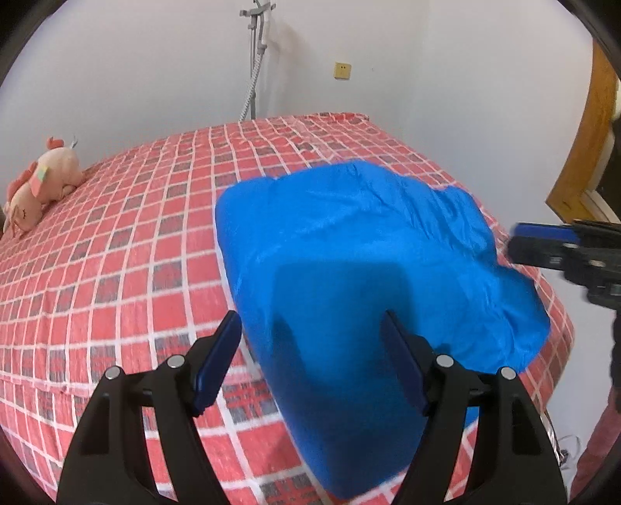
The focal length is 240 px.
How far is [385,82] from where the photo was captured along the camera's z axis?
1.040 metres

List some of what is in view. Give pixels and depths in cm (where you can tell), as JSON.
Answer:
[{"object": "pink plush toy", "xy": [39, 187]}, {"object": "large bright blue garment", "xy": [349, 249], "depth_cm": 15.7}, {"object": "red checked bed", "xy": [117, 253], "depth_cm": 25.9}]

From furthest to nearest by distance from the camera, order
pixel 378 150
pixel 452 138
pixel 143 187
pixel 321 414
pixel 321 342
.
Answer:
1. pixel 452 138
2. pixel 378 150
3. pixel 143 187
4. pixel 321 342
5. pixel 321 414

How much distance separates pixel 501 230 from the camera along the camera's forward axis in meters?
0.383

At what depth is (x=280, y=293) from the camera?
0.150 metres

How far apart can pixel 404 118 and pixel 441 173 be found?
1.022m

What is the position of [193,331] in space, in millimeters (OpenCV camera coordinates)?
(-116, 74, 206)

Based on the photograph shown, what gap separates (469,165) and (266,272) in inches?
51.72

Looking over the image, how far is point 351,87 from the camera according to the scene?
1020 mm

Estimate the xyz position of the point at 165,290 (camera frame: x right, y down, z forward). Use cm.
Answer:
(-16.6, 3.9, 23.2)

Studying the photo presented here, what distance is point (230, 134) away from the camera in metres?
0.575

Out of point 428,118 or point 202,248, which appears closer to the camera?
point 202,248

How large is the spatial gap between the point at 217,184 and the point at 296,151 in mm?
202

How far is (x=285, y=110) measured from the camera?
1.019 m

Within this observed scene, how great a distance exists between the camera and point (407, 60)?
3.120ft

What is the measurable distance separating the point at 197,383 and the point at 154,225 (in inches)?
12.81

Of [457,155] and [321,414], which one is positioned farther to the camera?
[457,155]

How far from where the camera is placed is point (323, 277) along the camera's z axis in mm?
147
